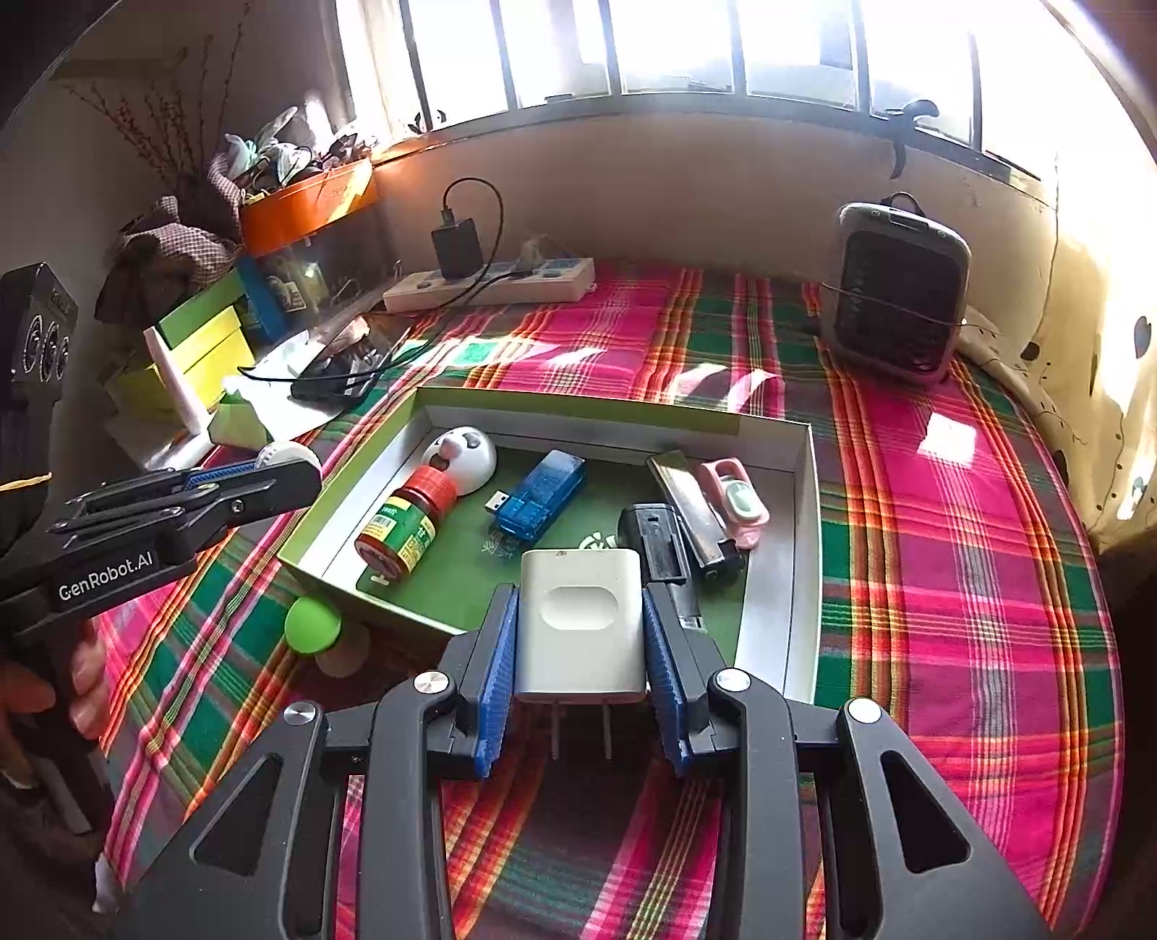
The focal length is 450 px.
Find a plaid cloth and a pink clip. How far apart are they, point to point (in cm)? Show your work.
Plaid cloth: at (958, 481), depth ≈ 20.7 cm
Pink clip: at (724, 481), depth ≈ 20.7 cm
Gap in the image plane ≈ 17.3 cm
Depth gap = 20.7 − 20.7 = 0.0 cm
Straight-line distance = √(gap in the image plane² + depth gap²) = √(17.3² + 0.0²) = 17.3 cm
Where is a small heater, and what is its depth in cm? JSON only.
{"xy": [894, 308], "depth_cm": 24.6}
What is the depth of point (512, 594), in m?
0.113
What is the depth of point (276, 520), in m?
0.260
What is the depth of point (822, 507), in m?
0.212
